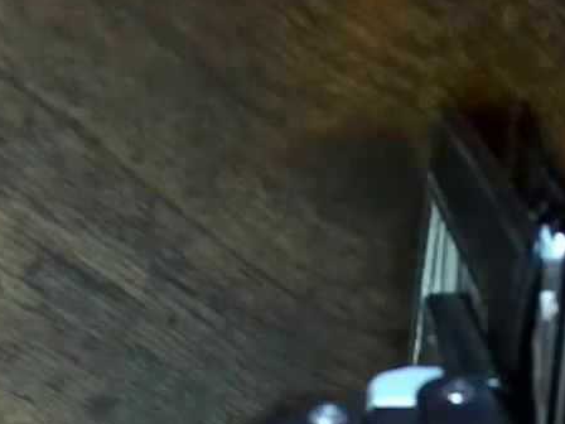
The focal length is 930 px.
Operator: The spot at (244,54) or the wallet at (517,259), which one's closer?
Robot: Closer: the wallet at (517,259)
Operator: Which lies at the greater depth: the spot at (545,279) or the table at (44,205)?
Robot: I think the table at (44,205).
Operator: Quick check: how far is the wallet at (517,259) from the table at (44,205)?
Robot: 5 in
Operator: Judging from the image, how far is the spot at (319,90) from the spot at (438,404)?
Robot: approx 4 in
